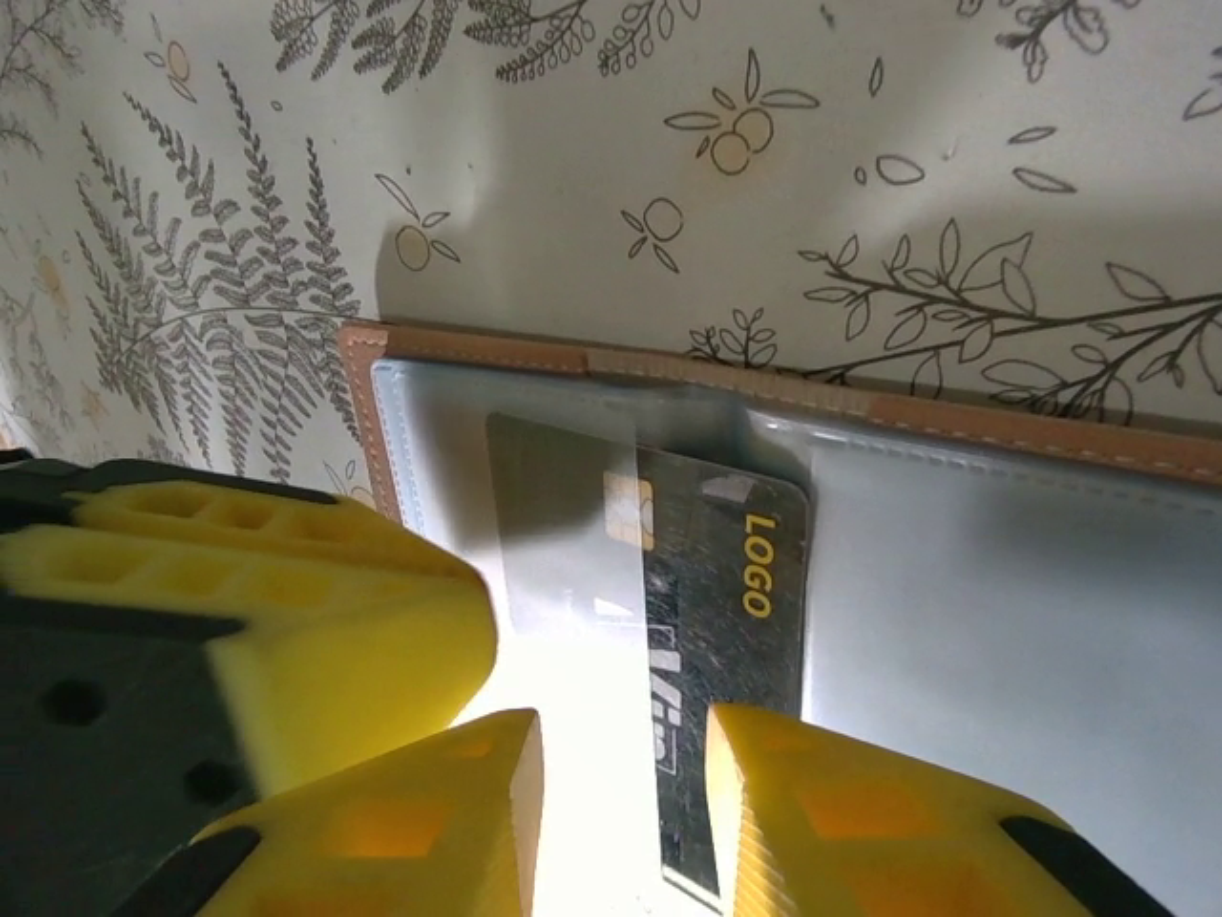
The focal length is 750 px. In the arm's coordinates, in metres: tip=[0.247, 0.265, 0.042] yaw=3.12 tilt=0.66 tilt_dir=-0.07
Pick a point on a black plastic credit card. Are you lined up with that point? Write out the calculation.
Black plastic credit card: at (736, 612)
Where the gripper would land if lowered straight down: (727, 639)
Gap right in the image ≈ 0.001 m
Gap up in the image ≈ 0.006 m
Image right, in the arm's axes = (cos(yaw), sin(yaw)) = (cos(3.12), sin(3.12)) = (-1.000, 0.022)
Image up, in the arm's axes = (-sin(yaw), cos(yaw)) = (-0.022, -1.000)
Move = gap right × image right + gap up × image up = 0.001 × (-1.000, 0.022) + 0.006 × (-0.022, -1.000) = (-0.001, -0.006) m
Target = tip + move = (0.247, 0.265) + (-0.001, -0.006) = (0.246, 0.259) m
Distance to move = √((-0.001)² + (-0.006)²) = 0.006 m
Lined up (within 0.02 m)? 0.006 < 0.02, so yes
